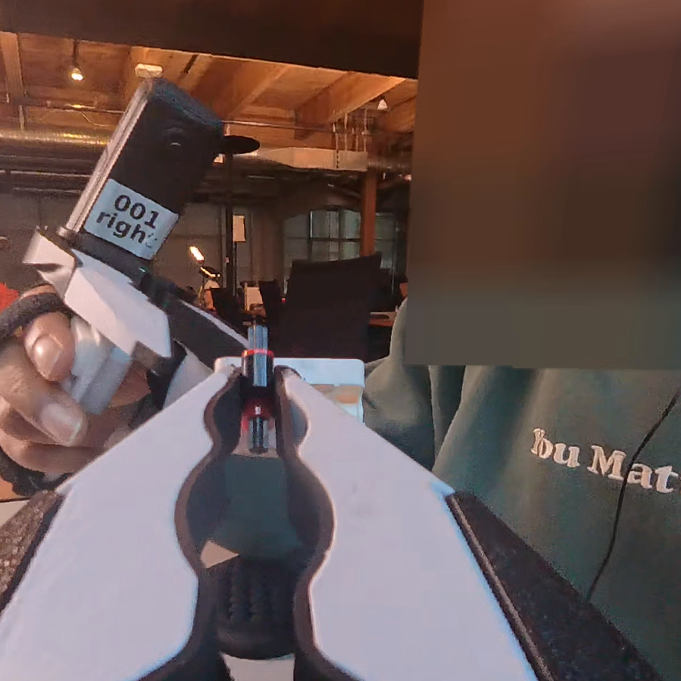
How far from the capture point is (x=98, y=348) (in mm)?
213

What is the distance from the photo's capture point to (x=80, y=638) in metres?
0.06

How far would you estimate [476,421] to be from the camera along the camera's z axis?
388mm

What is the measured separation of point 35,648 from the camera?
0.06 metres

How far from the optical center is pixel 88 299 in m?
0.21

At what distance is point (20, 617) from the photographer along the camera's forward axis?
6.6 cm

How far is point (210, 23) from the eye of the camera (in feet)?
13.68
